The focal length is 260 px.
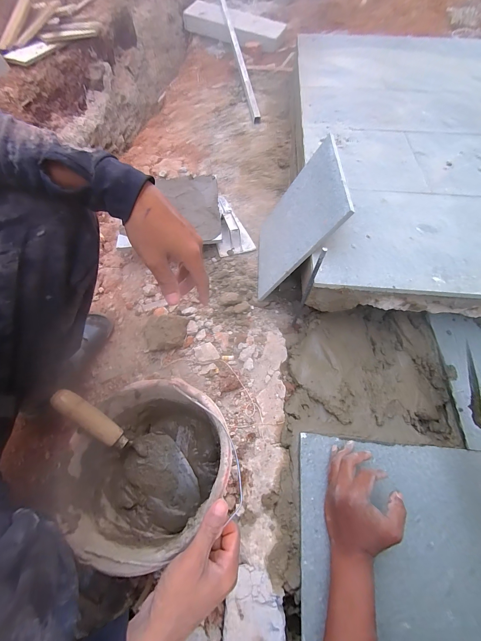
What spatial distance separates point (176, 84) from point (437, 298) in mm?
1684

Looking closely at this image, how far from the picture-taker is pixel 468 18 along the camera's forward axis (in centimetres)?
142.7

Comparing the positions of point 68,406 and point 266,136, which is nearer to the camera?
point 68,406

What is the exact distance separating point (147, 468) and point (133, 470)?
0.02 metres

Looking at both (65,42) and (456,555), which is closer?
(456,555)

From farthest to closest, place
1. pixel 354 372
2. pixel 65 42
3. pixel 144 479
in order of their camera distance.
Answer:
pixel 65 42 → pixel 354 372 → pixel 144 479

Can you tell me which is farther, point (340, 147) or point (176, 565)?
point (340, 147)

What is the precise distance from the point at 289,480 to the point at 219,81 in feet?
6.39

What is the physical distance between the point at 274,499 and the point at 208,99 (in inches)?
67.72

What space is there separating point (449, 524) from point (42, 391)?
759 millimetres

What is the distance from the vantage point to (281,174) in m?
1.00

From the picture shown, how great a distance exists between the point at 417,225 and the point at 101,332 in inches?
30.40

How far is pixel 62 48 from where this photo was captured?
1.51 m

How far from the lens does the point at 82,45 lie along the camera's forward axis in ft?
5.29

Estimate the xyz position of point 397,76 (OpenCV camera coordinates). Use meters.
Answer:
(0.594, -0.926, 1.000)

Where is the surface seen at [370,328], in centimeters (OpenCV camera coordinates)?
(31.1, 1.9, 63.0)

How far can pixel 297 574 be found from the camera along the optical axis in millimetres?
403

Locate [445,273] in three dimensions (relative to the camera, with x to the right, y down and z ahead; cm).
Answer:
(39.7, -9.0, 50.9)

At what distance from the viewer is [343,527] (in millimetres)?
389

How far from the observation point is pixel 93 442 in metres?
0.43

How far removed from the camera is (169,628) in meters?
0.24

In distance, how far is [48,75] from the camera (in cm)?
142.8

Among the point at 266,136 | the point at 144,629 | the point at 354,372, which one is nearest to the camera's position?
the point at 144,629
